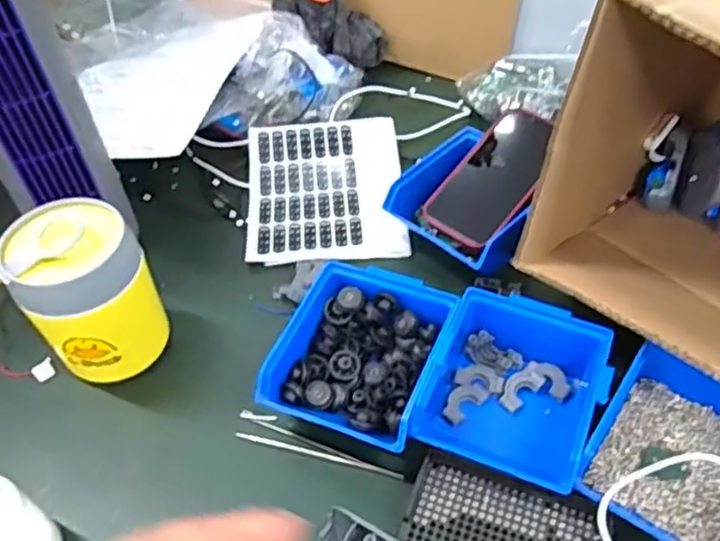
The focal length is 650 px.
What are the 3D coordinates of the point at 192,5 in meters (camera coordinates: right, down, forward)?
(-0.227, -0.360, 0.912)

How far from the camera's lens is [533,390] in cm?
51.0

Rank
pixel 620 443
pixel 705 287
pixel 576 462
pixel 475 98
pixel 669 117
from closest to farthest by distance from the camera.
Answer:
pixel 576 462 → pixel 620 443 → pixel 705 287 → pixel 669 117 → pixel 475 98

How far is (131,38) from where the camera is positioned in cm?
87.4

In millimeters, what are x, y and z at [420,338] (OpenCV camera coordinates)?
(49, 55, 522)

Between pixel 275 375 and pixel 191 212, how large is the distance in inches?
10.80

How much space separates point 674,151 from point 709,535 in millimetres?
339

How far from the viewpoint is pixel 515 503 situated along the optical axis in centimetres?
44.8

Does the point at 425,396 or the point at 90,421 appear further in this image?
the point at 90,421

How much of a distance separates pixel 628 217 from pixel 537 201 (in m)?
0.168

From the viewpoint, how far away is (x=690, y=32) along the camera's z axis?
36.4 centimetres

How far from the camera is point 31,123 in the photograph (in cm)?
52.1

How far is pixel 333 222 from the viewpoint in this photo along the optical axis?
65.9 cm

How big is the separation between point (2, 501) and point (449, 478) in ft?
0.984

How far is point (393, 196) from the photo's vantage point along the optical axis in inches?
24.02

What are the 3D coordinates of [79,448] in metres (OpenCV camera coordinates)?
(-0.231, 0.147, 0.544)

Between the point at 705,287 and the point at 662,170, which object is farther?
the point at 662,170

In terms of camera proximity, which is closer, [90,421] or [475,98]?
[90,421]

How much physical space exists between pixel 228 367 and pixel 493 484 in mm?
248

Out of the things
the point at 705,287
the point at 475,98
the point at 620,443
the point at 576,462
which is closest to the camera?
the point at 576,462

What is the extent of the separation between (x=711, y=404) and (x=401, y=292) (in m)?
0.248

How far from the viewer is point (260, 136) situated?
737 millimetres

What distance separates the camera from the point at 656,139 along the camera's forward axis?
22.89 inches
